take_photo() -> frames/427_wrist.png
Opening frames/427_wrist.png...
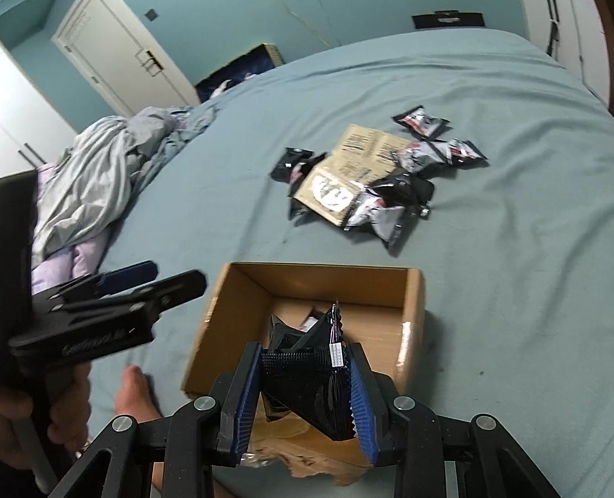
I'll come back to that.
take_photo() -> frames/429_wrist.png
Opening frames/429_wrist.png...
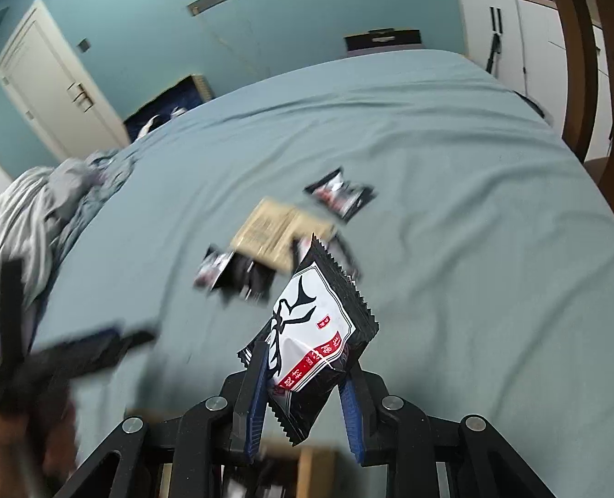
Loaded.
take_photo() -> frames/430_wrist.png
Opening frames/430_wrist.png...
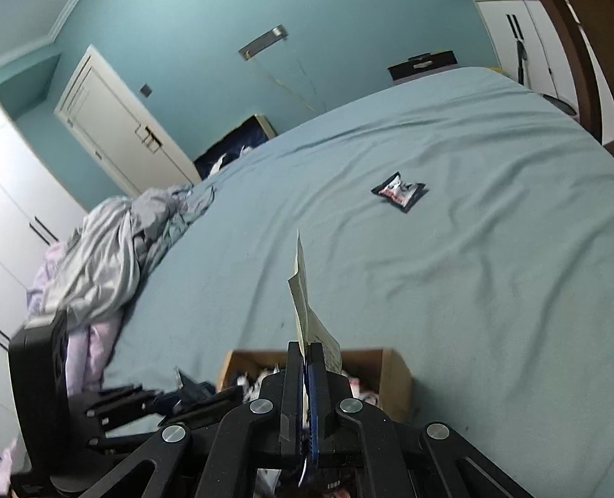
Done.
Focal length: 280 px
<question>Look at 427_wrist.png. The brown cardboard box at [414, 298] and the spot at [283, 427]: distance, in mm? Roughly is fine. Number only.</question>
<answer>123</answer>
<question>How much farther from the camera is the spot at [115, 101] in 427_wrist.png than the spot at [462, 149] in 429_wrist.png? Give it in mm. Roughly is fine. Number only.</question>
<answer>1671</answer>
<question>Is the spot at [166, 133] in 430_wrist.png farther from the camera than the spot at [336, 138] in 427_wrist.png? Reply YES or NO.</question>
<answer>YES</answer>
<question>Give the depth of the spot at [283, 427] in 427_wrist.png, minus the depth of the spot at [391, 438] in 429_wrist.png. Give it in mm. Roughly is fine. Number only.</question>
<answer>101</answer>
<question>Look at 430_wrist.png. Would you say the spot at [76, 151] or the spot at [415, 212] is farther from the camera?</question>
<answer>spot at [76, 151]</answer>
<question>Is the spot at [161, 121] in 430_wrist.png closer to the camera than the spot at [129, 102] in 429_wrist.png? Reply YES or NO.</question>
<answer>NO</answer>
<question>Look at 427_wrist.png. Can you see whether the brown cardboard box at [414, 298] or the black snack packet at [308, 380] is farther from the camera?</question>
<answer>brown cardboard box</answer>
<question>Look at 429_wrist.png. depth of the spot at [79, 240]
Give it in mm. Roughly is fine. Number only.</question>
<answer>590</answer>
